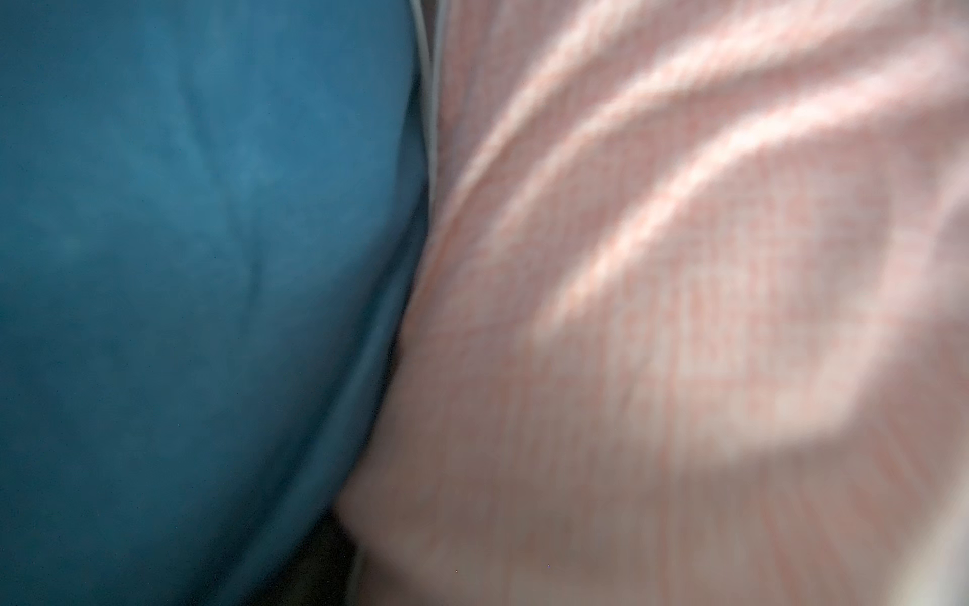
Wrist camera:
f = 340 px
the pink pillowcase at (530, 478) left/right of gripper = right
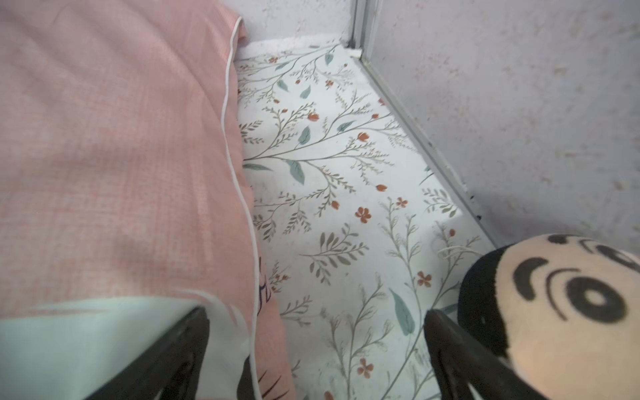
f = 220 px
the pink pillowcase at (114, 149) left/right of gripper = left
